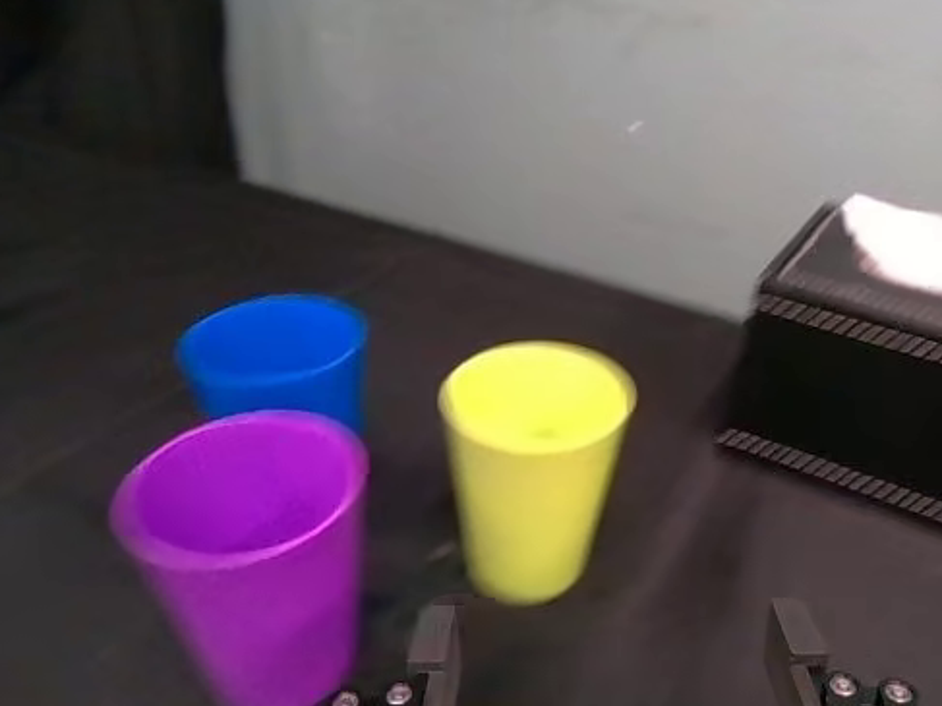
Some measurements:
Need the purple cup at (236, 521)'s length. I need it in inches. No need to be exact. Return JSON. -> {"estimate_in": 4}
